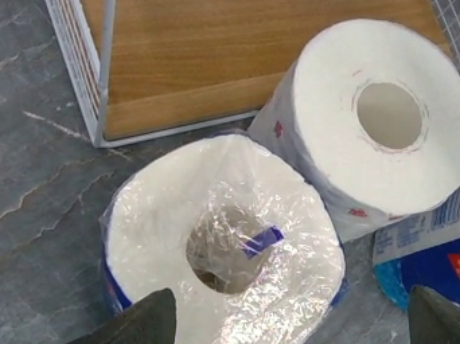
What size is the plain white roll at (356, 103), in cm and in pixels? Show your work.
Real span ≈ 10.7 cm
Endpoints: (306, 46), (442, 202)
Span in pixels = √((442 − 306)² + (202 − 46)²) = 207 px
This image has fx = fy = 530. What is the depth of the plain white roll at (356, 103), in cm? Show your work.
Depth = focal length × real span / span in pixels = 530 × 10.7 / 207 = 27.4 cm
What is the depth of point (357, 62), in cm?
27.6
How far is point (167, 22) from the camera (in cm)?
35.2
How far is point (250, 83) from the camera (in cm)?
36.6
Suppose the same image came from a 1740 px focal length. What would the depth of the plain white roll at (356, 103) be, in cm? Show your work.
Depth = focal length × real span / span in pixels = 1740 × 10.7 / 207 = 89.9 cm
